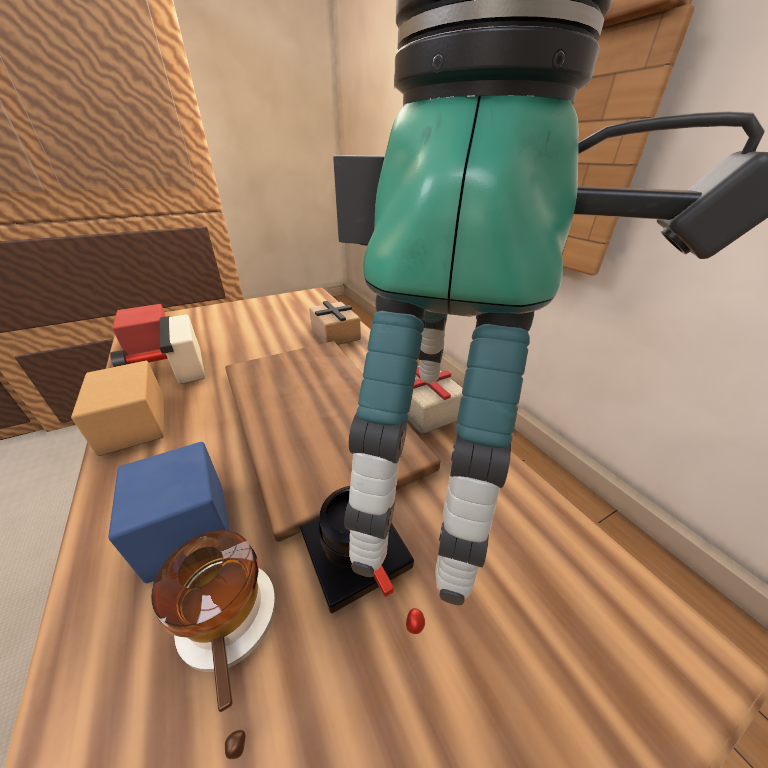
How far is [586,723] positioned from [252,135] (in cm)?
304.4

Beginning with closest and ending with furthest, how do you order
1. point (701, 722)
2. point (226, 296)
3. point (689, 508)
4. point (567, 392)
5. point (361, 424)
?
1. point (361, 424)
2. point (701, 722)
3. point (689, 508)
4. point (567, 392)
5. point (226, 296)

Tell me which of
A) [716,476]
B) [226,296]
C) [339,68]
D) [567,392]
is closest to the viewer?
[716,476]

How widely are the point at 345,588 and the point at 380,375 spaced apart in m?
0.31

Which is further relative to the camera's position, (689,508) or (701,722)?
(689,508)

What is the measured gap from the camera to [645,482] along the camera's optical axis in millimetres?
1214

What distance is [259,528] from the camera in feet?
1.37

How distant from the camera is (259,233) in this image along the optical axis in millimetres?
2640

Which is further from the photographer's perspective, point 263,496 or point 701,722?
point 263,496

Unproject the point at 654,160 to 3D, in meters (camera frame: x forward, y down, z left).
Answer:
(0.951, -0.631, -0.764)

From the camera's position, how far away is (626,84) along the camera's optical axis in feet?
2.87

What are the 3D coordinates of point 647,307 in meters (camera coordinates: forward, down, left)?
(1.062, -0.241, -0.831)

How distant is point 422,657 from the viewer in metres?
0.31

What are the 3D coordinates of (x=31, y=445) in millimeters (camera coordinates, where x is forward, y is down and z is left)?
(1513, 276, 1584)

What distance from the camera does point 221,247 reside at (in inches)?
60.77

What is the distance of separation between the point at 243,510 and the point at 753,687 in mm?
537

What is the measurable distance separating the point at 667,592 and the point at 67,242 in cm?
193.3

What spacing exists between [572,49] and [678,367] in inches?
50.26

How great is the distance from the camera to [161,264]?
4.803 feet

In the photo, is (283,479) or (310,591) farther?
(283,479)

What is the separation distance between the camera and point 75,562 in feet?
1.25

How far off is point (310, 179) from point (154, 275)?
5.441ft

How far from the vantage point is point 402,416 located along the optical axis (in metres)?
0.12
